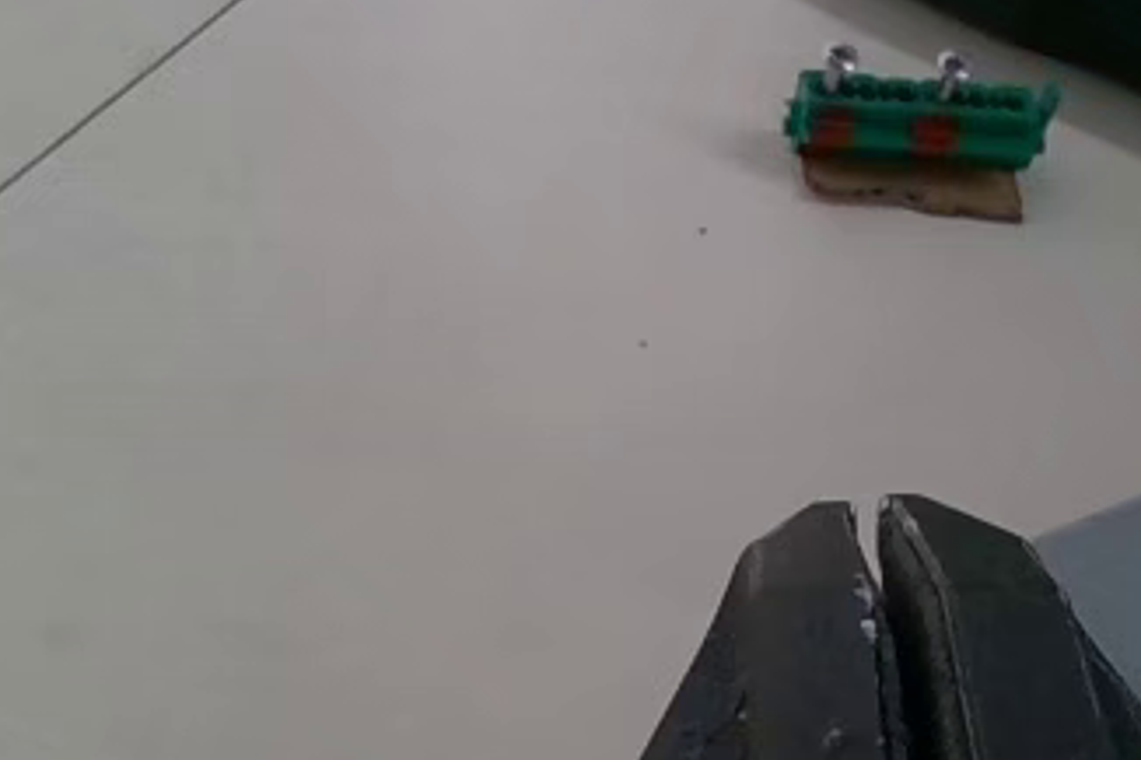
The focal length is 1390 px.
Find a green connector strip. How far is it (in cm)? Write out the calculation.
Position in the image: (887, 120)
Opposite edges: (789, 113), (1044, 128)
Size in the image = √((1044 - 789)² + (128 - 113)²) = 255 px
Actual size ≈ 4.4 cm
Depth = focal length · actual size / size in the image = 1390 · 4.4 / 255 = 24.0 cm
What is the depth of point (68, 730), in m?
0.163
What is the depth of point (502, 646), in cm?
17.3
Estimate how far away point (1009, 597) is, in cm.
7.6
